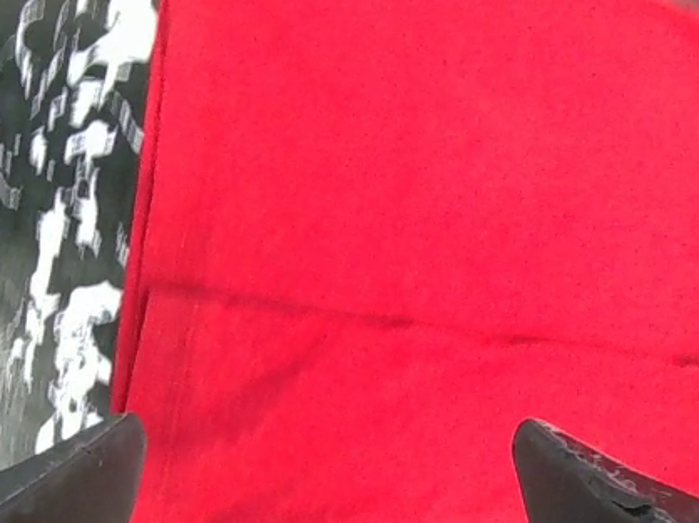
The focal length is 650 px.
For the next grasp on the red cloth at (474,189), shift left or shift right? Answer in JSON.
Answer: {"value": "right"}
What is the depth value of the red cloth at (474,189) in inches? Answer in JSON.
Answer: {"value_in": 15.0}
